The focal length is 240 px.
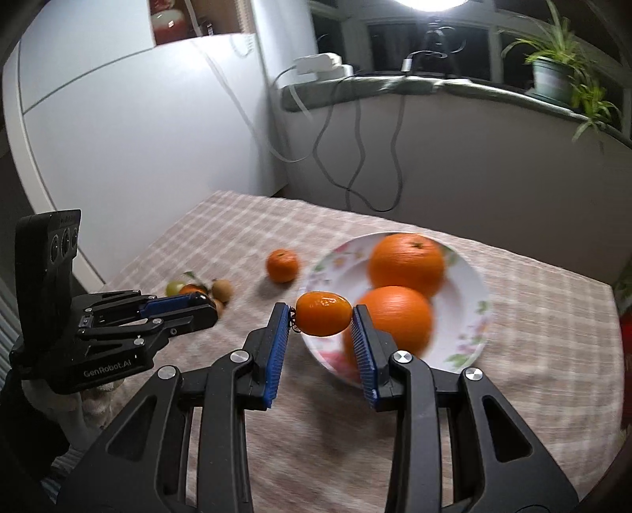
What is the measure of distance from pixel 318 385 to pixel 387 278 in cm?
10.9

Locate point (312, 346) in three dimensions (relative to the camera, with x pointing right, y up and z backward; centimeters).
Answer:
(-0.4, -7.7, -18.0)

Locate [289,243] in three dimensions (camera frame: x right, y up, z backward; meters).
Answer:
(-0.039, 0.007, -0.340)

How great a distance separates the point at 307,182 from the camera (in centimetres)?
73.2

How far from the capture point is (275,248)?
13.23 inches

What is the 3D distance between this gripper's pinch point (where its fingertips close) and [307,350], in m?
0.101

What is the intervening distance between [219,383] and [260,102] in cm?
71.4

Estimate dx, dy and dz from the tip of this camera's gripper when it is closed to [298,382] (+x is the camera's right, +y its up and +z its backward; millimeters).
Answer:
(-17, -78, -57)

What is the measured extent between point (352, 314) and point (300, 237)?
0.237 metres

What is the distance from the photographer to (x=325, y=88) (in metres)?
0.510

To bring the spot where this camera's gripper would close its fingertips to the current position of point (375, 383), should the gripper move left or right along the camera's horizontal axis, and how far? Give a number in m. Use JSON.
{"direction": "right", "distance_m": 0.018}

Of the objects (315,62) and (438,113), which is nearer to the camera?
(438,113)

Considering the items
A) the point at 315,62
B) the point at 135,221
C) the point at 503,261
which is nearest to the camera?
the point at 503,261

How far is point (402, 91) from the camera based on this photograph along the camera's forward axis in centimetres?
42.5

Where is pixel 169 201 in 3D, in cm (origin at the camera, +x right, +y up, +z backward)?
(-32.7, 10.5, -45.7)

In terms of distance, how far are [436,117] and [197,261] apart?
54.4cm

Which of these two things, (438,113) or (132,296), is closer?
(132,296)

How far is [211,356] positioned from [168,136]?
1.488 ft

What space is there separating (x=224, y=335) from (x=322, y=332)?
0.551 feet

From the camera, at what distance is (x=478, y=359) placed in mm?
167

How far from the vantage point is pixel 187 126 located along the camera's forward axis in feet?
1.448

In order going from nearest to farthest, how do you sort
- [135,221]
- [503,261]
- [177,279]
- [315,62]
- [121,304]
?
1. [121,304]
2. [503,261]
3. [177,279]
4. [135,221]
5. [315,62]

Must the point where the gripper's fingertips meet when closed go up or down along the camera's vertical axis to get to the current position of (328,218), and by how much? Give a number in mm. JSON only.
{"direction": "up", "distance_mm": 83}

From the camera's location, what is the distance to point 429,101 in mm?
411

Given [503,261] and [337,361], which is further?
[503,261]

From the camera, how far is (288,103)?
0.578 metres

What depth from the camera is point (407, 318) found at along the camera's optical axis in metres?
0.143
